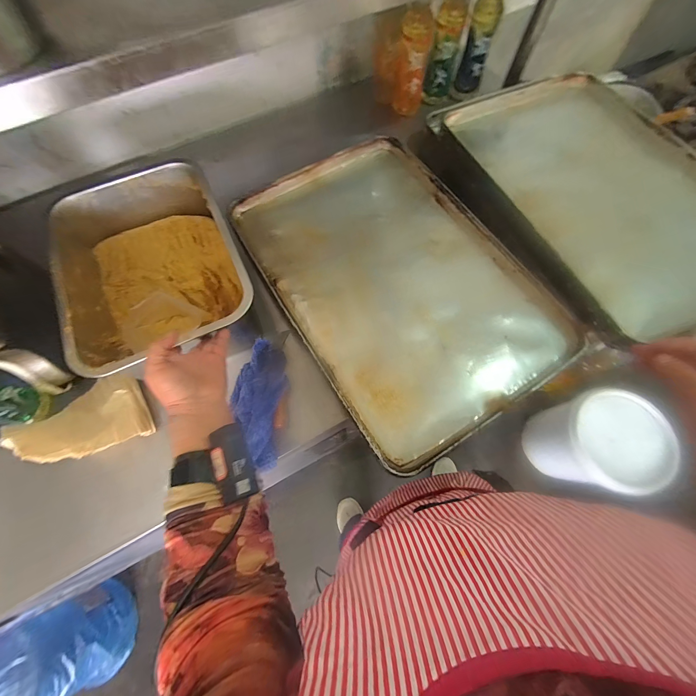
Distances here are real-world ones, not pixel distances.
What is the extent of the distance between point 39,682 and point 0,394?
83.0cm

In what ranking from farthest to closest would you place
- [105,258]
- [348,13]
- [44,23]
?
[348,13]
[105,258]
[44,23]

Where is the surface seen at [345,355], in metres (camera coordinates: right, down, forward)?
(-0.005, 0.013, 0.522)

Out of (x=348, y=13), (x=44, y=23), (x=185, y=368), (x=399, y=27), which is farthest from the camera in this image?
(x=348, y=13)

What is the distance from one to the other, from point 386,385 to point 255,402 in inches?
8.48

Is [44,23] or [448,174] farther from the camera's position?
[448,174]

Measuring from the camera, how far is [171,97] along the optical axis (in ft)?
2.35

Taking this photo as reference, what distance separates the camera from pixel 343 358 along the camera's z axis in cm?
52.1

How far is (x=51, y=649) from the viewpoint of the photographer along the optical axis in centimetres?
80.5

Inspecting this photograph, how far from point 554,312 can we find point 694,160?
0.46 metres

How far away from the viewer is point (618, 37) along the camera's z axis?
116.2 centimetres

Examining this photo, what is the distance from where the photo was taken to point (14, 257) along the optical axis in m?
0.52

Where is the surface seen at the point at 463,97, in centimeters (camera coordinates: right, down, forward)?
(30.1, -65.4, 80.8)

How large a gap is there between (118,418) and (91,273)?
25.8 centimetres

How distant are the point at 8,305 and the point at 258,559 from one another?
0.53 m

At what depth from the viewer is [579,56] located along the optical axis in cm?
116.3

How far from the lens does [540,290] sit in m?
0.54

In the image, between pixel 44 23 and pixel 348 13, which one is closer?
pixel 44 23

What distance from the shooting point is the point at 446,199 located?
0.63 meters

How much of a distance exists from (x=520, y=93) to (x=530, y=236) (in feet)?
1.36

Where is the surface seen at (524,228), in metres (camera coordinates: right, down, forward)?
(0.321, -0.218, 0.562)

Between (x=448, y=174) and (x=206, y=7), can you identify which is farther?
(x=448, y=174)

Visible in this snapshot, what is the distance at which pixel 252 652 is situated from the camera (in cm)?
21.9
